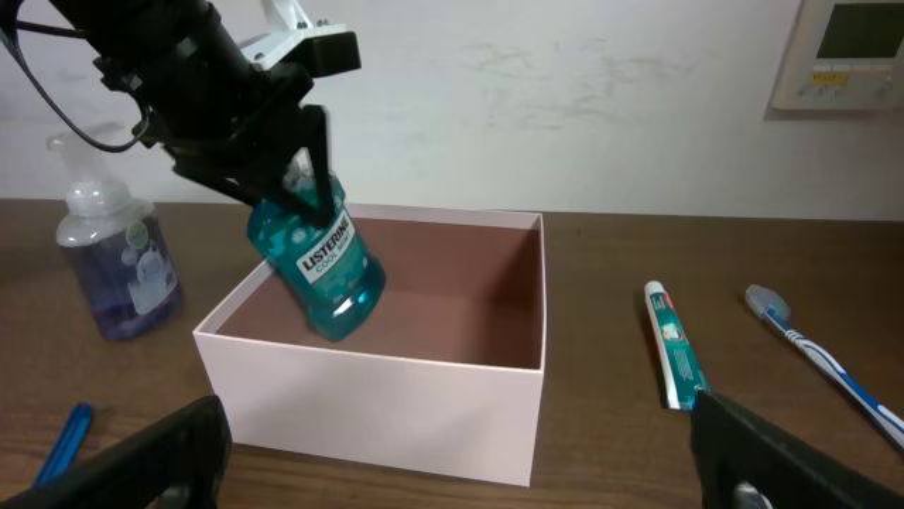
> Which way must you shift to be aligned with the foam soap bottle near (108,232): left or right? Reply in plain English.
I'd say left.
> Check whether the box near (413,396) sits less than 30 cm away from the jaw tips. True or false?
true
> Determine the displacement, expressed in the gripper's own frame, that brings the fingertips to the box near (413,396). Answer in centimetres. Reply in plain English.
The gripper should go 1.9 cm left, 9.6 cm down and 11.4 cm forward.
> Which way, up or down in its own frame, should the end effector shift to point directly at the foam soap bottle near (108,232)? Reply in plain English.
It's down.
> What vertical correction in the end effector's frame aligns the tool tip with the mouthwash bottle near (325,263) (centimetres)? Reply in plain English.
Shift 7.1 cm down.
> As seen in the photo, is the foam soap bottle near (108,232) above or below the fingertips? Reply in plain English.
In the photo, the foam soap bottle near (108,232) is above the fingertips.
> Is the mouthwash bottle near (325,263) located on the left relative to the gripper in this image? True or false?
true
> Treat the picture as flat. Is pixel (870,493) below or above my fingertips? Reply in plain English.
Pixel (870,493) appears below the fingertips in the picture.
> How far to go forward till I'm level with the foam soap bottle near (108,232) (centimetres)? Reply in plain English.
I'd say 25.7 cm.
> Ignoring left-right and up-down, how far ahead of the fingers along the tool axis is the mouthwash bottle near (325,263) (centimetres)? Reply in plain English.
22.1 cm.
